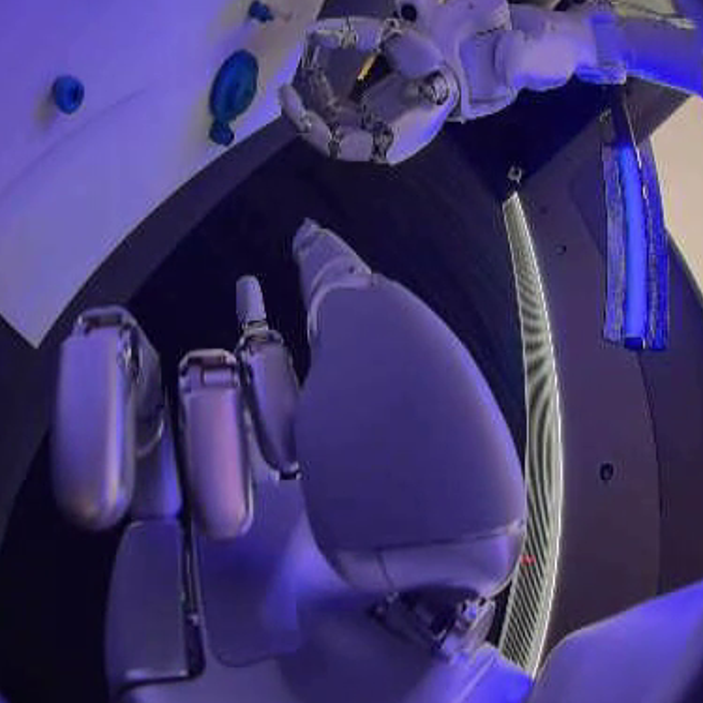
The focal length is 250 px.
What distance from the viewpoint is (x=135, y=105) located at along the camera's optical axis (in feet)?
0.302

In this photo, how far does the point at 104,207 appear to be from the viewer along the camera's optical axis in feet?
0.374

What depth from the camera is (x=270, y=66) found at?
206 millimetres

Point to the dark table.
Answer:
(420, 201)

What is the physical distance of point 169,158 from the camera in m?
0.159

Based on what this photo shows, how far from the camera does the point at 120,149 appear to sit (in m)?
0.102

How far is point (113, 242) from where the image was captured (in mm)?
146

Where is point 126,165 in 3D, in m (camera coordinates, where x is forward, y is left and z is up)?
(0.116, 0.162, 0.108)

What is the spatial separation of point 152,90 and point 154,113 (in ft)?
0.059

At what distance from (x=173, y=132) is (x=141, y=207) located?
6.2 cm

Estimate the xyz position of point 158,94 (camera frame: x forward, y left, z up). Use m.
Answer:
(0.104, 0.130, 0.143)

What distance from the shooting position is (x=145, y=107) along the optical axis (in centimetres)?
10.1

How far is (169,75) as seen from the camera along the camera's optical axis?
102 mm

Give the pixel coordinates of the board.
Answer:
(27, 68)
